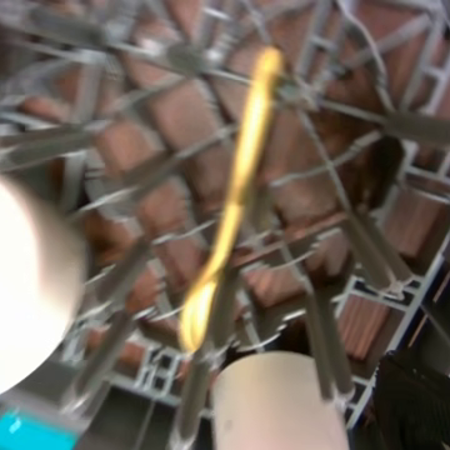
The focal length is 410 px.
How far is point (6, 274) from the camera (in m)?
0.183
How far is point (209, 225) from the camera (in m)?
0.251
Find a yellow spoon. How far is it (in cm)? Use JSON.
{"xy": [258, 111], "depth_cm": 19.5}
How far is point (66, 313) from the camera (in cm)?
20.3
